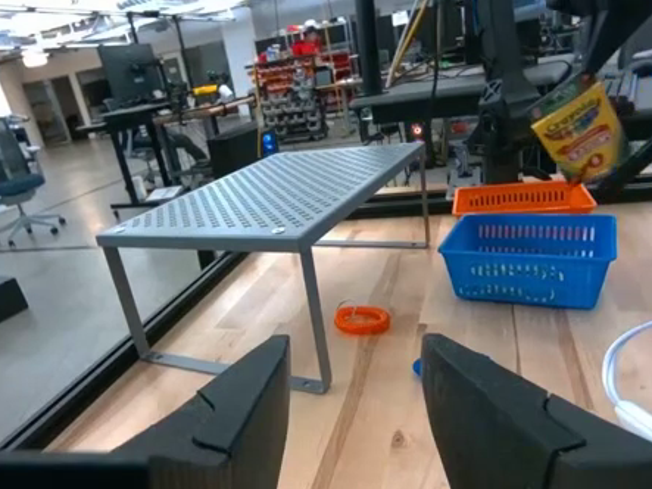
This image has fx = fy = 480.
The side-to-side move that centers the gripper on the grey perforated stand at <267, 211> is 5.2cm left.
